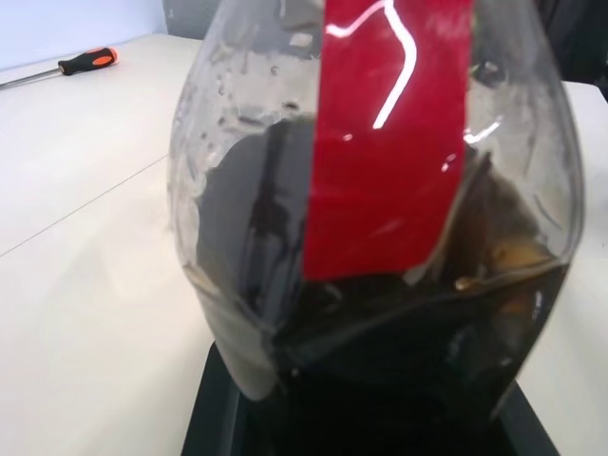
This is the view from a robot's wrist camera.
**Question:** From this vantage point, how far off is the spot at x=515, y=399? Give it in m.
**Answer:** It's roughly 0.066 metres from the lens.

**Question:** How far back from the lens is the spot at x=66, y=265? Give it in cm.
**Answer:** Estimated at 22.1 centimetres.

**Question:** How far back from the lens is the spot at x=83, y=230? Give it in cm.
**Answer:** Somewhere near 25.0 centimetres.

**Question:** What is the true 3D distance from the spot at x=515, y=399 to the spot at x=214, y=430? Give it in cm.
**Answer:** My estimate is 5.3 centimetres.

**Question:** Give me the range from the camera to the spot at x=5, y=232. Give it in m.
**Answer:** Somewhere near 0.244 metres.

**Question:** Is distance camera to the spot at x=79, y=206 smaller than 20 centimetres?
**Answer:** No.

